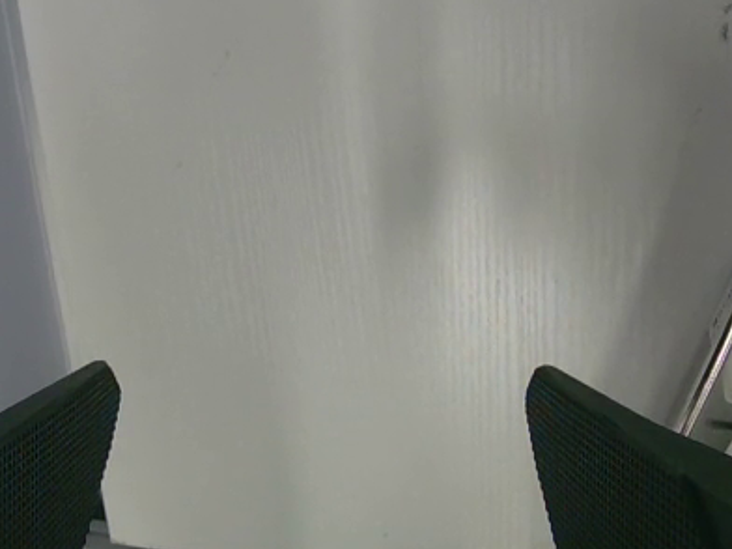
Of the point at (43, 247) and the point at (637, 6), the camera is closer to the point at (637, 6).
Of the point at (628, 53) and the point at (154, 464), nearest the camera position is the point at (628, 53).
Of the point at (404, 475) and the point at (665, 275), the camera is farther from the point at (404, 475).
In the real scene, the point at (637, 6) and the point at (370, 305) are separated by 150 millimetres, point to point.
